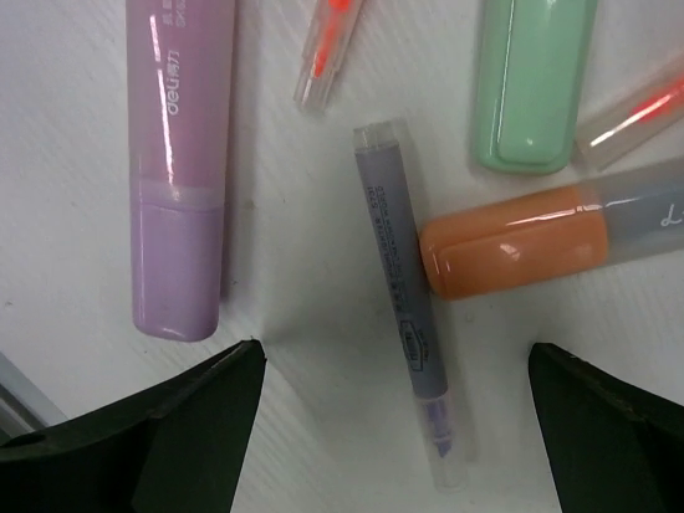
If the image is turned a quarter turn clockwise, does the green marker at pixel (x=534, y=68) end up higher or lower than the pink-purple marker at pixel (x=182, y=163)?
lower

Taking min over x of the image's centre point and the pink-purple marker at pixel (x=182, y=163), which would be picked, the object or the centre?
the object

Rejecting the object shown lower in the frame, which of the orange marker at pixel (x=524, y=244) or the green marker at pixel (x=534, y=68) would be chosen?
the green marker

